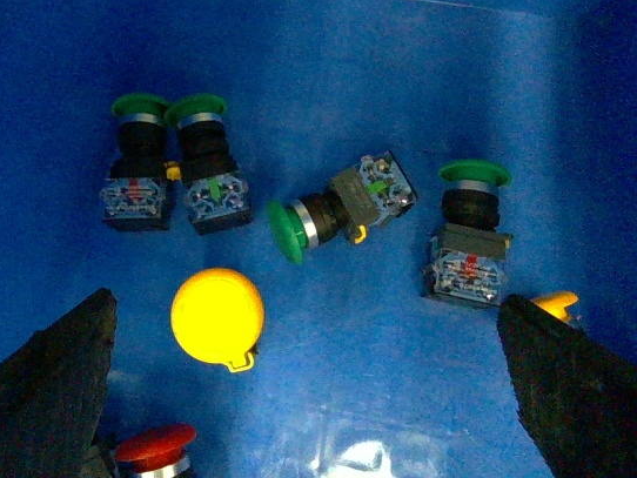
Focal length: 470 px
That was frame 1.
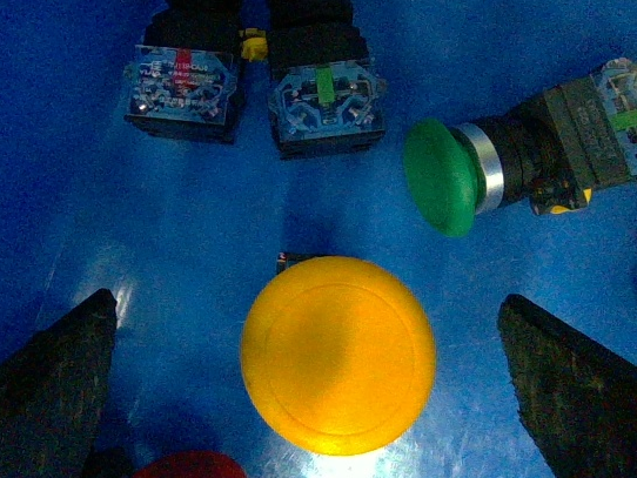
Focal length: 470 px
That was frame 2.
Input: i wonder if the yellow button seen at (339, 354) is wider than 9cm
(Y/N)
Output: N
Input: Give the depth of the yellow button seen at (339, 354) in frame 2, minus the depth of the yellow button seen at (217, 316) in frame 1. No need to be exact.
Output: -10cm
